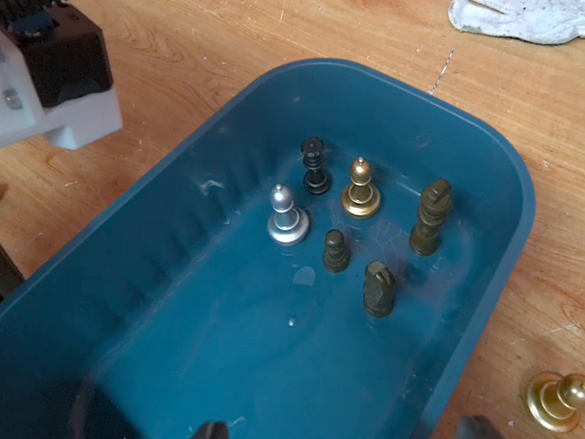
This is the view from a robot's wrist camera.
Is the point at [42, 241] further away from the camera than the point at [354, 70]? yes
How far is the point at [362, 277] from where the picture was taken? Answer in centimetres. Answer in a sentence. That's 23.8 centimeters.
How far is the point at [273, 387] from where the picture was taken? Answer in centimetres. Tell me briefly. Close to 21.5 centimeters.
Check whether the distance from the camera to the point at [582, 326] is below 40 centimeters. yes
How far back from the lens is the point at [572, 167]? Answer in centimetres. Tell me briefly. Roughly 25.8 centimeters from the viewpoint.
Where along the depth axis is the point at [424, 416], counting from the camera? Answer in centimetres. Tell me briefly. Looks like 13.8 centimeters.
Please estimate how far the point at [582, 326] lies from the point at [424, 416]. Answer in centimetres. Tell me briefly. roughly 13.2 centimeters
